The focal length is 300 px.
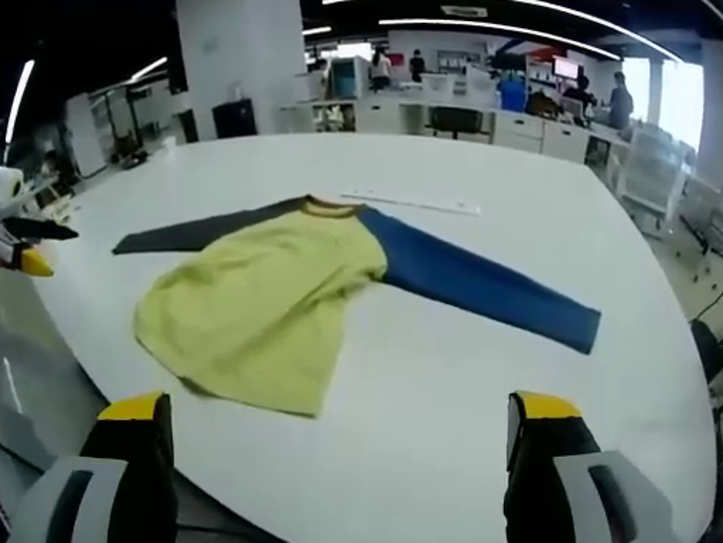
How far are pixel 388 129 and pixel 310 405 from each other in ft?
7.919

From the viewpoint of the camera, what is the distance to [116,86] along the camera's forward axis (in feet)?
11.833

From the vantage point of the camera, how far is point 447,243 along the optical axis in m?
0.449

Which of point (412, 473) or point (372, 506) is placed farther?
point (412, 473)

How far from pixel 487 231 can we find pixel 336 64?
2.416m

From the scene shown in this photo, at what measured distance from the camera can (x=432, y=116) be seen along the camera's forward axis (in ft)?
9.360

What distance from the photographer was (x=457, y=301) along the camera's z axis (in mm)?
365

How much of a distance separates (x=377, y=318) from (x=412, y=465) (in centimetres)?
18.1

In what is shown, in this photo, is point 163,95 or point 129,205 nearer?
point 129,205

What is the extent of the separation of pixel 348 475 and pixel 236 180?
0.796 meters

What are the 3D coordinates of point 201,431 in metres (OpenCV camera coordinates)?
(-0.156, 0.162, 0.237)

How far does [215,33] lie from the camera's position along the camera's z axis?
2061mm

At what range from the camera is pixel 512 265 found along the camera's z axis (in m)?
0.421

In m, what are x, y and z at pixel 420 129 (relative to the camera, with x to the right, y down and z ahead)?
(0.609, -1.405, 2.705)

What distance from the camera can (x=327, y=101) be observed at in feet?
7.609

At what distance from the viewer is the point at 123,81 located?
3.654 metres

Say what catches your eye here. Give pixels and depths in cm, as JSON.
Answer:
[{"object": "long-sleeved shirt", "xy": [282, 301], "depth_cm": 37.2}, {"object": "white bench", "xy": [487, 393], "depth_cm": 26.4}, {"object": "white tabletop", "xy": [459, 393], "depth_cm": 26.8}]
